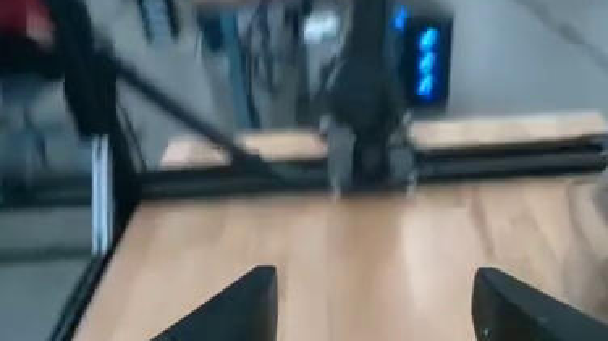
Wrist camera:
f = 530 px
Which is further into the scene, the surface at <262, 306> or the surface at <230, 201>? the surface at <230, 201>
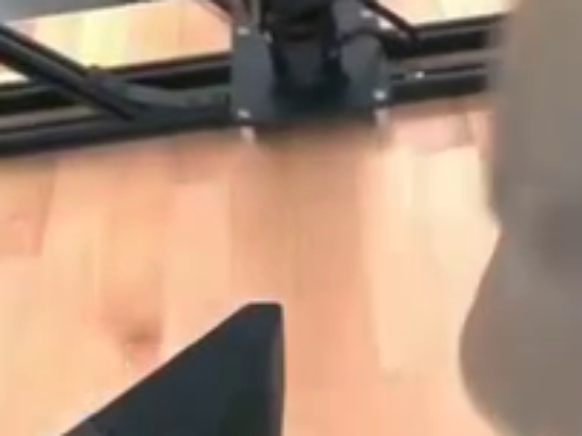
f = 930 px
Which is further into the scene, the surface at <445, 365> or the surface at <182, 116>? the surface at <182, 116>
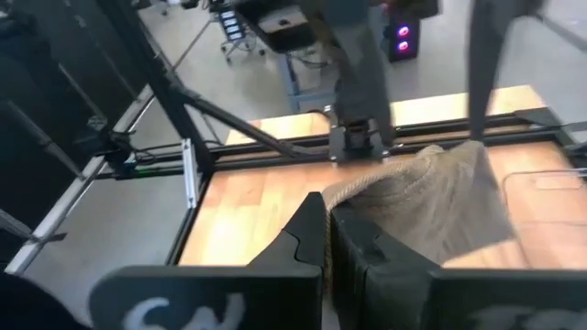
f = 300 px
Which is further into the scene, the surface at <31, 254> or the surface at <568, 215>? the surface at <31, 254>
